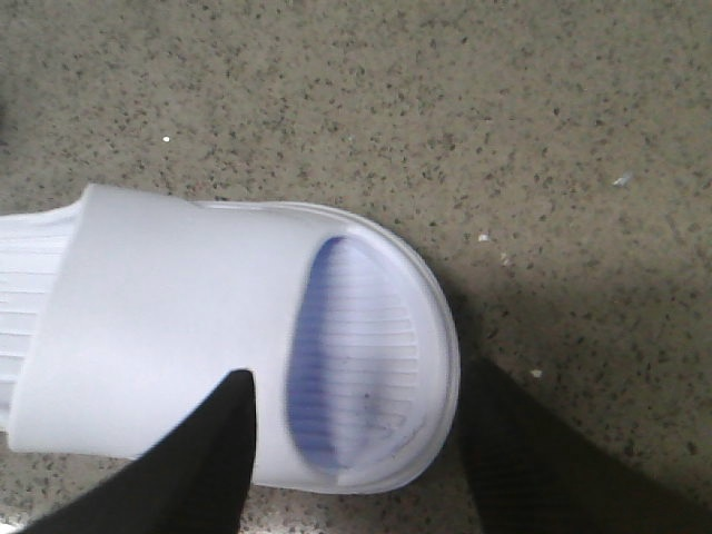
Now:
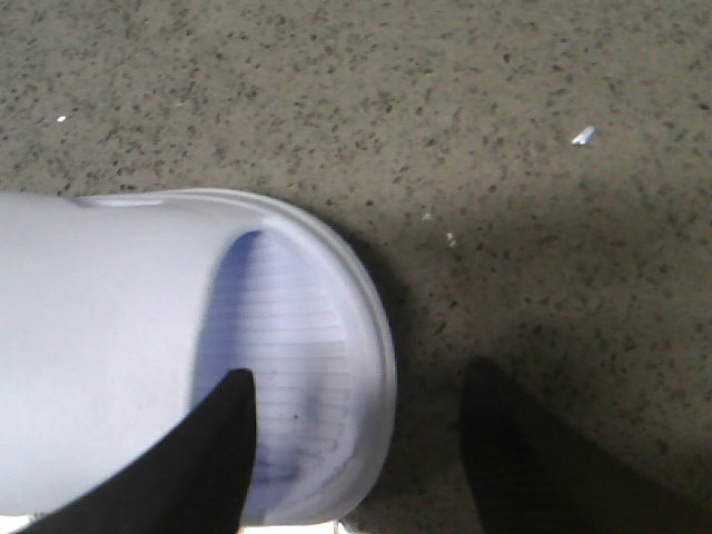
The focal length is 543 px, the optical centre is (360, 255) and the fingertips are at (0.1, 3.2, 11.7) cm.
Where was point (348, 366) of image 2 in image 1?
[417, 353]
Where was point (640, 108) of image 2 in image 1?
[672, 159]
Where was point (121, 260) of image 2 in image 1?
[231, 252]
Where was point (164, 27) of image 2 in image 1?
[259, 70]
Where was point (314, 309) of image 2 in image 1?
[388, 305]
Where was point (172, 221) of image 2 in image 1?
[272, 224]
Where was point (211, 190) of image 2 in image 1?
[299, 203]
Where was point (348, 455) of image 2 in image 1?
[415, 429]
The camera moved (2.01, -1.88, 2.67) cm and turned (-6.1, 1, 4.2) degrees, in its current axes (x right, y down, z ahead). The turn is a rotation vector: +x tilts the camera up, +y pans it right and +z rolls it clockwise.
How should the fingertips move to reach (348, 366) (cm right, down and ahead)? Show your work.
Same point in image 1: (417, 353)
Lens distortion: small
With the camera's turn undone = (417, 353) rotated by (6.1, -1, -4.2) degrees = (412, 290)
Shift in y = 290 - 366 = -76 px
Pixels from centre = 290 - 255 = 35 px
Depth = (focal length · move down - pixels from centre · move ahead) / shift = (543 · (-1.88) - 35 · 2.67) / (-76) = (-1020.84 - 93.45) / (-76) = -1114.29 / (-76) = 14.7 cm
Right of the camera = (x - centre x) · depth / focal length = (348 - 360) · 14.7 / 543 = -0.3 cm
Down from the camera = (y - centre y) · depth / focal length = (366 - 255) · 14.7 / 543 = 3.0 cm
Offset = (right, down, depth) - fingertips = (-0.3, 3.0, 14.7) - (0.1, 3.2, 11.7) = (-0.4, -0.2, 3.0) cm
Is that point where the fingertips would close? no
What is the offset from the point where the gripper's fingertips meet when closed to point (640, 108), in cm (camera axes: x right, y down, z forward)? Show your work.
Same point in image 1: (672, 159)
Lens distortion: small
With the camera's turn undone = (672, 159) rotated by (6.1, -1, -4.2) degrees = (658, 76)
Shift in y = 76 - 108 = -32 px
Pixels from centre = 76 - 255 = -179 px
Depth = (focal length · move down - pixels from centre · move ahead) / shift = (543 · (-1.88) - (-179) · 2.67) / (-32) = (-1020.84 - (-477.93)) / (-32) = -542.91 / (-32) = 17.0 cm
Right of the camera = (x - centre x) · depth / focal length = (640 - 360) · 17.0 / 543 = 8.8 cm
Down from the camera = (y - centre y) · depth / focal length = (108 - 255) · 17.0 / 543 = -4.6 cm
Offset = (right, down, depth) - fingertips = (8.8, -4.6, 17.0) - (0.1, 3.2, 11.7) = (8.7, -7.8, 5.3) cm
Is that point where the fingertips would close? no
